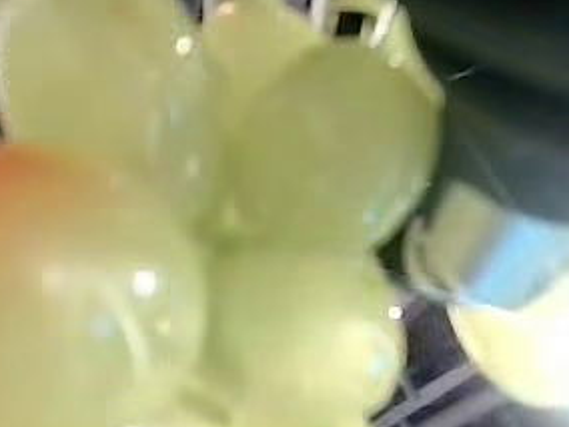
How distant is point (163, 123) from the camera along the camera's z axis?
7.6 centimetres

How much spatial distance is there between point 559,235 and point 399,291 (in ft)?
0.090

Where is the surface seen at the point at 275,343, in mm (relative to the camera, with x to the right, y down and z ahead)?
(-1, 17, 81)

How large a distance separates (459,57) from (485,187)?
17 millimetres

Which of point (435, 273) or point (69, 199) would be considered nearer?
point (69, 199)

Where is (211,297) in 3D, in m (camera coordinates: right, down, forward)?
(-0.010, 0.011, 0.081)

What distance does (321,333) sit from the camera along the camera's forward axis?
0.083 m

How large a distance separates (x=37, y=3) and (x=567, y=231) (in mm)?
69

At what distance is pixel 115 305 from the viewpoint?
6.1cm

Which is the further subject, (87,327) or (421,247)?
(421,247)

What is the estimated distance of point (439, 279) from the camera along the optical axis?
9.3cm

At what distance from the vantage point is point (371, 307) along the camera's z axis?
88mm

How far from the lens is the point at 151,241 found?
0.220 ft

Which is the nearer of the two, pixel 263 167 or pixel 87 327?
pixel 87 327

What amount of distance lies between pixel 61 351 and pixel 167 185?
27mm

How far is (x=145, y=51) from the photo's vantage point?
7.6cm

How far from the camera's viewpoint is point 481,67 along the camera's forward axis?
64 millimetres

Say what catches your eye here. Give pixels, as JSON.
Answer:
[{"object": "grapes", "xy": [31, 299]}]
